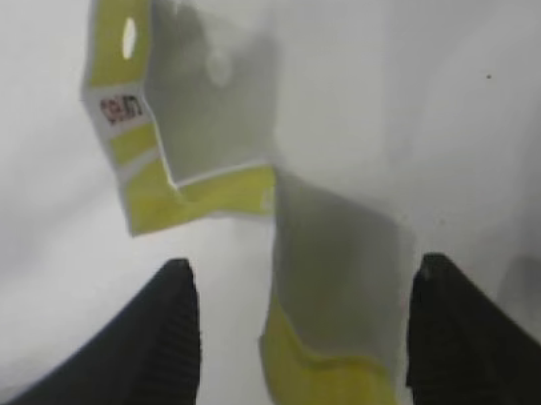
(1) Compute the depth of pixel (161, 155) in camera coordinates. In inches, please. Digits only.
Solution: 5.9
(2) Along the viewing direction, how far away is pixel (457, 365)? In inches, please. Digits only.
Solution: 3.6
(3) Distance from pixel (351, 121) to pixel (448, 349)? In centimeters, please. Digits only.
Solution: 6.3
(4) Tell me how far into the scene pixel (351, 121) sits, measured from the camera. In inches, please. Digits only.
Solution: 5.7
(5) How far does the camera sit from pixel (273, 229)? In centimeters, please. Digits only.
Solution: 15.2
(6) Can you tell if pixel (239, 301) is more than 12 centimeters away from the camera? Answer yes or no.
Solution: yes
